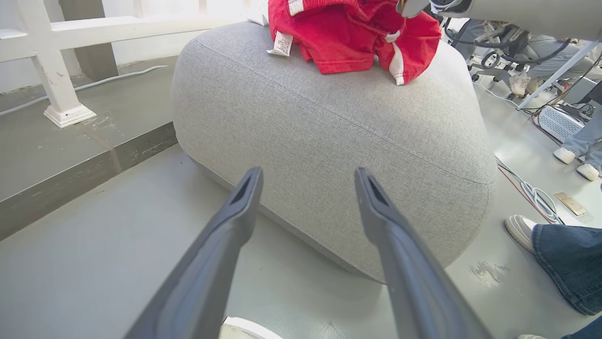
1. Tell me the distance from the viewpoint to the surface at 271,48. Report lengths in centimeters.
34.7 centimeters
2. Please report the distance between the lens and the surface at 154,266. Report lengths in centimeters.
38.7 centimeters
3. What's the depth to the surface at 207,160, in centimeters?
42.5 centimeters
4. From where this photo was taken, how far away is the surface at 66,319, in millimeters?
301 millimeters
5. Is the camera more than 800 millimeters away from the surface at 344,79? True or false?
false
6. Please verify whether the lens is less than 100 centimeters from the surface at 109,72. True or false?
true
